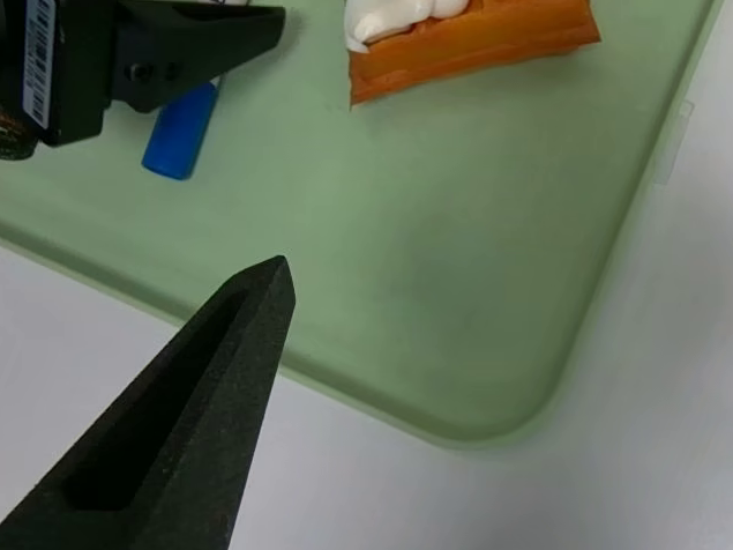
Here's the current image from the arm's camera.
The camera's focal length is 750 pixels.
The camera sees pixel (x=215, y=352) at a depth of 101 mm.
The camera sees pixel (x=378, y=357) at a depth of 267 mm.
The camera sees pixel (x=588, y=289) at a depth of 245 mm.
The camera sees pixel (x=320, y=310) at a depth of 278 mm.
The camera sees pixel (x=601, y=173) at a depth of 251 mm.
